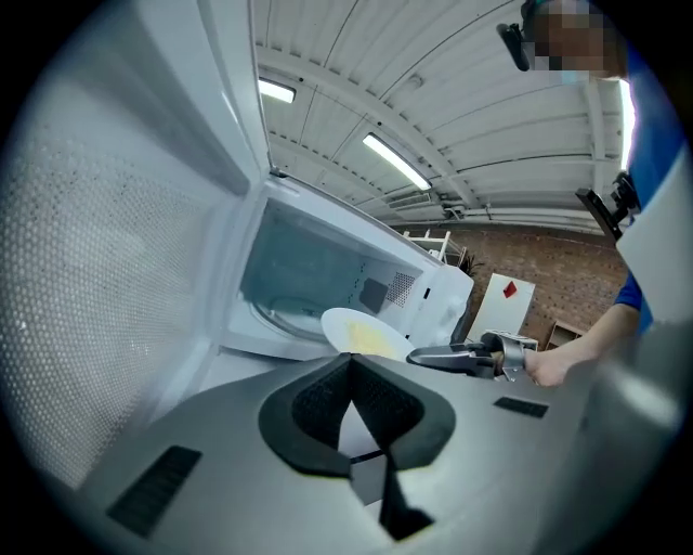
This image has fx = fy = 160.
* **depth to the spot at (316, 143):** 2.48 m.
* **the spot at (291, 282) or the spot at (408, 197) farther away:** The spot at (408, 197).
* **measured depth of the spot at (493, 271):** 1.93 m.
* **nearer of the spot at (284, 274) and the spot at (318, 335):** The spot at (318, 335).
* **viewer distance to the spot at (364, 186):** 3.36 m.
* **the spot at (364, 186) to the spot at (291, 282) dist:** 3.56 m.
